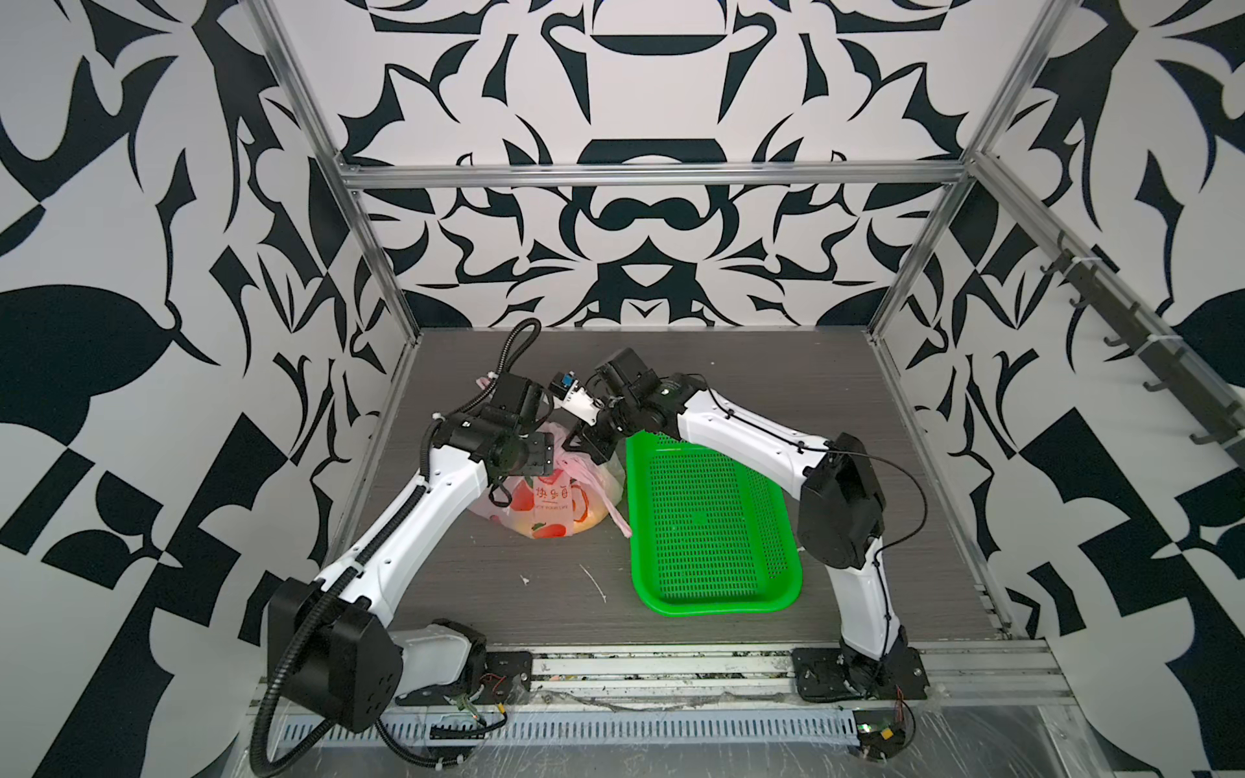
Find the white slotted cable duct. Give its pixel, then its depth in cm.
(776, 725), 71.8 cm
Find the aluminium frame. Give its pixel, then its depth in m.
(1003, 671), 0.778 m
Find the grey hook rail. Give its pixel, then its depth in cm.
(1176, 367), 56.0 cm
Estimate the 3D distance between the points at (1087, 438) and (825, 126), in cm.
65.4
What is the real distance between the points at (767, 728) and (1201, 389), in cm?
68.2
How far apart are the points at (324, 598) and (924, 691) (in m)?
0.824
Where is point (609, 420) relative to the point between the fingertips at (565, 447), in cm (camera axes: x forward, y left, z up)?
-9.2, -7.8, 5.4
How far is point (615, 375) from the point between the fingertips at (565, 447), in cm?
20.3
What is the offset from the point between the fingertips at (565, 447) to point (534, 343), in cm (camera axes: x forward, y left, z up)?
-12.4, 2.9, 16.8
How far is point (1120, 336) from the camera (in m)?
0.637
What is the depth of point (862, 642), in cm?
64.0
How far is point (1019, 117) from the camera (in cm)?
85.1
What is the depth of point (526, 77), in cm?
83.8
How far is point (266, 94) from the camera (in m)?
0.791
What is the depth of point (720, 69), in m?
0.834
